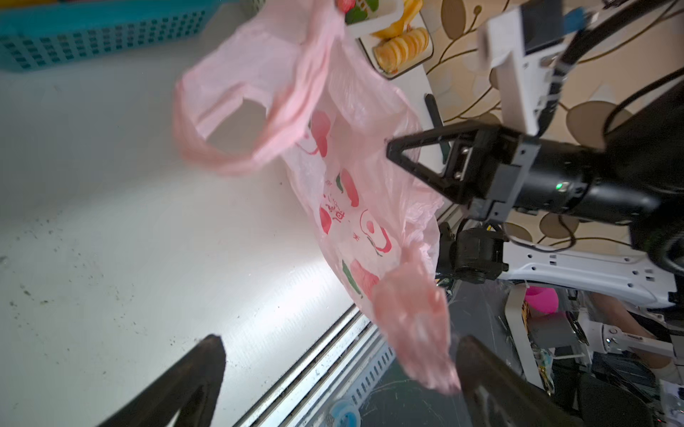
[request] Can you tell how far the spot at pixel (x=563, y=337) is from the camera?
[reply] approximately 660 millimetres
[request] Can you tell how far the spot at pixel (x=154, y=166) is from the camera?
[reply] approximately 272 millimetres
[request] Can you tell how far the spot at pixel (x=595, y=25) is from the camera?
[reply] approximately 171 millimetres
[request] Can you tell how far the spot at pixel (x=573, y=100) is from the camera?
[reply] approximately 496 millimetres
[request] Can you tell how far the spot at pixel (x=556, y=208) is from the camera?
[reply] approximately 191 millimetres
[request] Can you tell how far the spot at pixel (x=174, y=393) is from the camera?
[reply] approximately 67 millimetres
